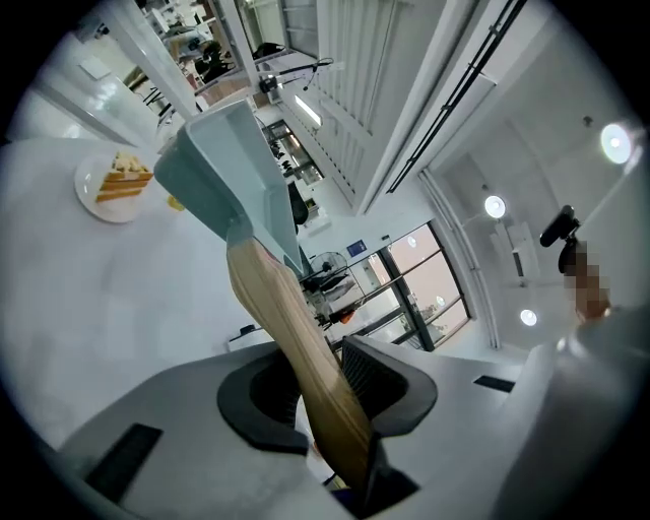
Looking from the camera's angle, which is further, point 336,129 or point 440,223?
point 440,223

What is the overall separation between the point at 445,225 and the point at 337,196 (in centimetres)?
335.8

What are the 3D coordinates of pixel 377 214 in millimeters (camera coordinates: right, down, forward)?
(1411, -1237, 3985)

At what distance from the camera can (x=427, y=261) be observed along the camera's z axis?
4130 mm

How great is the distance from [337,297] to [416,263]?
8.364 feet

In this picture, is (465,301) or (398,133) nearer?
(398,133)

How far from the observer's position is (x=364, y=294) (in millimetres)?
4013

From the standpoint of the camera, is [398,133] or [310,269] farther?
[310,269]

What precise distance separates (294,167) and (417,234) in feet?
14.457

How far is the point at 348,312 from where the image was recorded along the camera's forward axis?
3644 millimetres

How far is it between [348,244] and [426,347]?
392.3cm

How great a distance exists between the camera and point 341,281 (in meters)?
3.817

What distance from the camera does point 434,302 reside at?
4.000 m

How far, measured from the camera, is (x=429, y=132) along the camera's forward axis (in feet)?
6.035

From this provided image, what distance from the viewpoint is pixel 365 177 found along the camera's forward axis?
251.3 centimetres

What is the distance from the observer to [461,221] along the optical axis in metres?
3.711

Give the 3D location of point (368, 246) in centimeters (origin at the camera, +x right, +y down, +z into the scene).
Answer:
(110.4, -35.3, 389.5)
